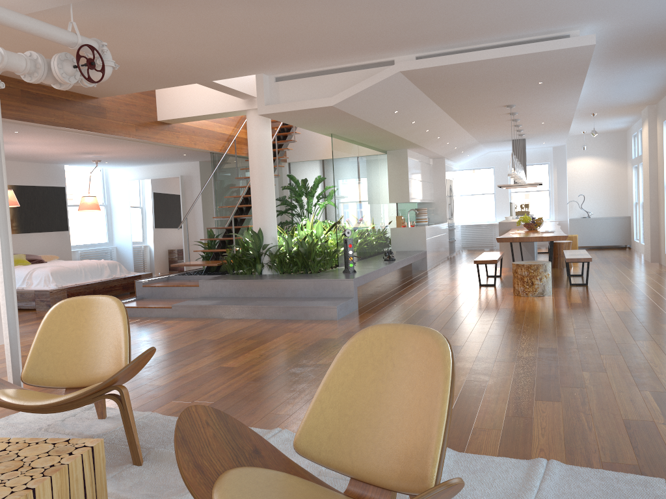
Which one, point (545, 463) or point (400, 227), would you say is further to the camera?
point (400, 227)

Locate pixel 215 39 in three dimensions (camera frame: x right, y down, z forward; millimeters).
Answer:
(-1030, -1840, 5058)

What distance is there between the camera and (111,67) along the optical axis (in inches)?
169

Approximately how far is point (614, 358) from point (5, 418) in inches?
158

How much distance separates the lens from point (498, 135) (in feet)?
37.7

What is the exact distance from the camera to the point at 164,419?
330cm

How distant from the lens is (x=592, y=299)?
6578 millimetres

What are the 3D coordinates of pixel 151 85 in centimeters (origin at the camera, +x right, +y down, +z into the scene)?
(-208, -188, 660)

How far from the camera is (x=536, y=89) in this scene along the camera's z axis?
23.2 feet

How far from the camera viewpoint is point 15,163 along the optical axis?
1014cm

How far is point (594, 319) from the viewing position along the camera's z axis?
17.9 feet

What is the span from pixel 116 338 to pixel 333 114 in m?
4.16

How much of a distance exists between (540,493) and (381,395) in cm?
85

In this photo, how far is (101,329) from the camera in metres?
3.18

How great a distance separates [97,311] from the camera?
3227 mm

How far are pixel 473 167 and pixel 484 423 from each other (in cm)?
1297

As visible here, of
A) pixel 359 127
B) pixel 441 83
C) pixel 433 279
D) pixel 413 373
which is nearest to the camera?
pixel 413 373

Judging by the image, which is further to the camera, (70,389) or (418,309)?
(418,309)

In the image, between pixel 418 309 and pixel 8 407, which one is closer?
pixel 8 407

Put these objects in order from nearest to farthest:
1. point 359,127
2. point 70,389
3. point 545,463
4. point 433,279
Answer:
1. point 545,463
2. point 70,389
3. point 359,127
4. point 433,279

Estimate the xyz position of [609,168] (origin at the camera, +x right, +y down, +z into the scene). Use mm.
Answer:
(6545, -1915, 13640)

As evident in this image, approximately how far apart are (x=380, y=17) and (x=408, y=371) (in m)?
3.63

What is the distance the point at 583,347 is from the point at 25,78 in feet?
14.9
